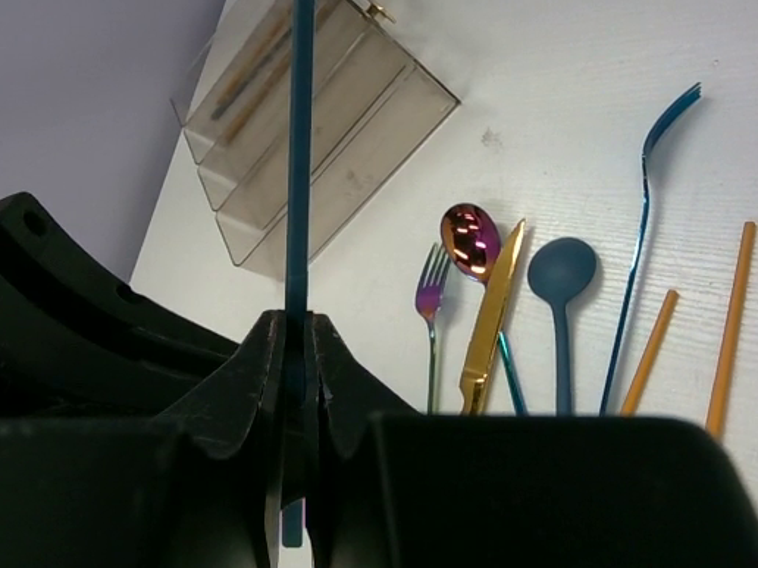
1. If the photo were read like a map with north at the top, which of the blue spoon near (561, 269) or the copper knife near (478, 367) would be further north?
the blue spoon
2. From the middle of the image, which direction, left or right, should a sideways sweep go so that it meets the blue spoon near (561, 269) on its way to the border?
right
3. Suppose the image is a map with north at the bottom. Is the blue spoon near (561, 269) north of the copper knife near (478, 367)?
no
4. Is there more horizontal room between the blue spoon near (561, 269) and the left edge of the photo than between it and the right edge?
yes
